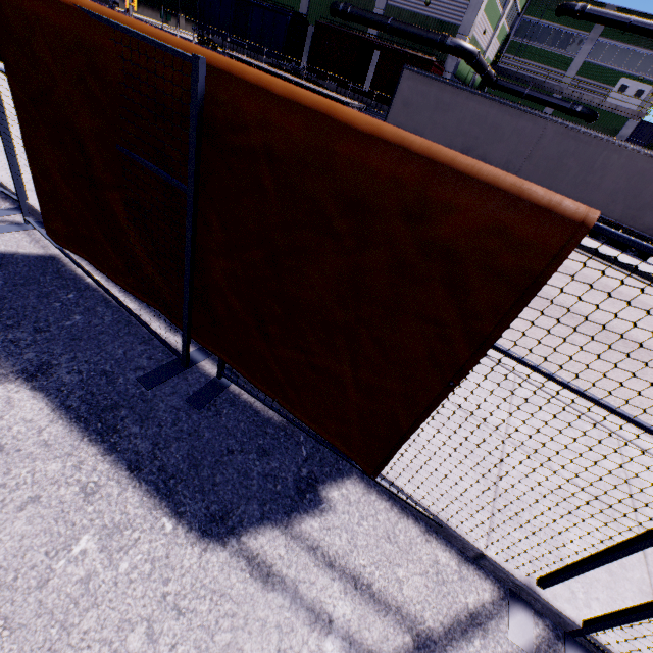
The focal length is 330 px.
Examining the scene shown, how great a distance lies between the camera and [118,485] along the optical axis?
2.12m

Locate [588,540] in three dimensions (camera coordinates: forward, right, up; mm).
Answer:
(2666, 2137, -1745)

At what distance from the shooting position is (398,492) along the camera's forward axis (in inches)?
99.4

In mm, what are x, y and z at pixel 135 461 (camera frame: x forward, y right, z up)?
(2256, -1322, -934)

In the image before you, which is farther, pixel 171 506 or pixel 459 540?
pixel 459 540

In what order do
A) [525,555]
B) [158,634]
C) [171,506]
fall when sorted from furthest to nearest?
[525,555] → [171,506] → [158,634]

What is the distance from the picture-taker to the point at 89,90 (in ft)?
7.08

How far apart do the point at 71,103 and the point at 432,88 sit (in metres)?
19.1

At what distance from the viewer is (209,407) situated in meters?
2.74

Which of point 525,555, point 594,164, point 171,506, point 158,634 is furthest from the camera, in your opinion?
point 594,164

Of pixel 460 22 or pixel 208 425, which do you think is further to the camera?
pixel 460 22

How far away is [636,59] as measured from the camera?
108ft

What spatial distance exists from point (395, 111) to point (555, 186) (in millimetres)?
9056

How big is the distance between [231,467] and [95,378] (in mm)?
1343

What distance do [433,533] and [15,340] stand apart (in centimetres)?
368

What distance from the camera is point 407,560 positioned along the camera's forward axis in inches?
90.0

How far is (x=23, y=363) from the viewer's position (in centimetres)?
256

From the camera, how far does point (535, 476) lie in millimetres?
3014

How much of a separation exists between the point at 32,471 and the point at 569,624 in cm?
364

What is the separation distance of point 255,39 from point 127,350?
39.0m

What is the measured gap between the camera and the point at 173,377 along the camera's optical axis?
2865mm

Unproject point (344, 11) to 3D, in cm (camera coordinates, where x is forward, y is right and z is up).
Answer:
(2894, 158, 2790)

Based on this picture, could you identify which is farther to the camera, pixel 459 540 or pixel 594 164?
pixel 594 164
